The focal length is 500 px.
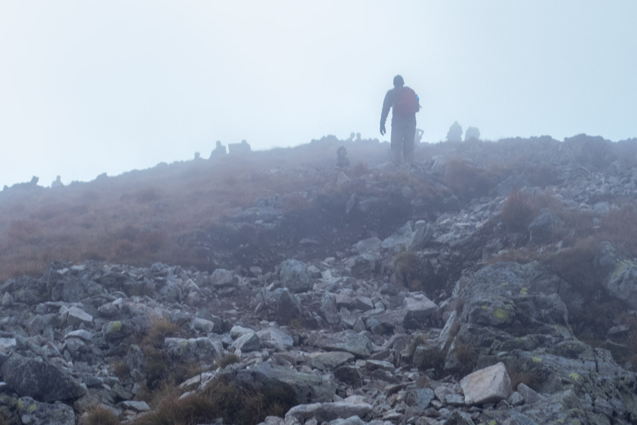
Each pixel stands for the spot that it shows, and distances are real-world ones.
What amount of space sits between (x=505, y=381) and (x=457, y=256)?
592 centimetres

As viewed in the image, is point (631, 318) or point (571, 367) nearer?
point (571, 367)

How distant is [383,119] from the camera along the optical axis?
67.1 feet

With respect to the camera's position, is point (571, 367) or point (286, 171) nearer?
point (571, 367)

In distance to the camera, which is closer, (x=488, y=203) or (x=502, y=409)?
(x=502, y=409)

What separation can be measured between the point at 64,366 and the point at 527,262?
877 centimetres

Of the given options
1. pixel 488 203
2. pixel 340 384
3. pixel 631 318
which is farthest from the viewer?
pixel 488 203

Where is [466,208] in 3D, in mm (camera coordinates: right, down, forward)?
(4999, -161, 17399)

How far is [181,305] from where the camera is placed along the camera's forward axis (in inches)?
433

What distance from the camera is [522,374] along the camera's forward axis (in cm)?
677

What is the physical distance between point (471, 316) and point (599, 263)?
128 inches

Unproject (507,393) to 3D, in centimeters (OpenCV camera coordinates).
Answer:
(229, 221, 633)

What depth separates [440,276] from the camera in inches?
463

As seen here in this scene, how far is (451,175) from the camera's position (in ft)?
64.0

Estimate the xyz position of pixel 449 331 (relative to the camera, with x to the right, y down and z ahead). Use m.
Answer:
(2.17, 1.98, 8.53)

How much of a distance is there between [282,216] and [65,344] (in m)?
9.48

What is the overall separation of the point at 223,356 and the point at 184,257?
6.31 meters

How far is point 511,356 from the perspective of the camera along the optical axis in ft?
24.1

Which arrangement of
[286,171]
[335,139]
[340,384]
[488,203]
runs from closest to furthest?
[340,384], [488,203], [286,171], [335,139]

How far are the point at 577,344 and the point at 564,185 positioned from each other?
11.5m

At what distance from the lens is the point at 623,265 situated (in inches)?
381

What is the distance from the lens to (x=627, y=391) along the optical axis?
22.2 ft

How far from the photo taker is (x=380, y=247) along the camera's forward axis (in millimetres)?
14612
